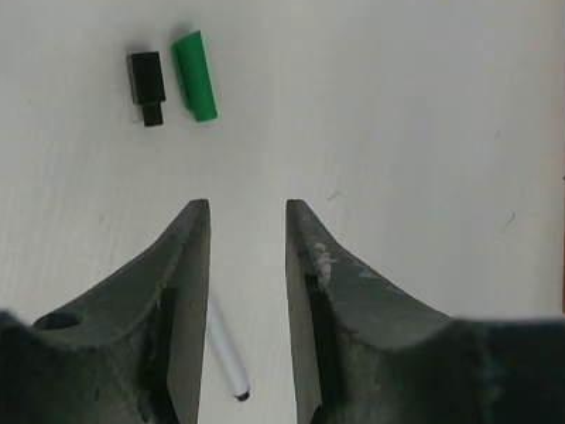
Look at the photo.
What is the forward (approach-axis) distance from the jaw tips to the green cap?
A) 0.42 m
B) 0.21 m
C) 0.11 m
C
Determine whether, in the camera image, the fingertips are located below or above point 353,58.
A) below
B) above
A
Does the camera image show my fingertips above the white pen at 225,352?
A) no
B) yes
B
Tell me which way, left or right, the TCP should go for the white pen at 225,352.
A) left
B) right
A
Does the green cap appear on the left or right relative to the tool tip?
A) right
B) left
B
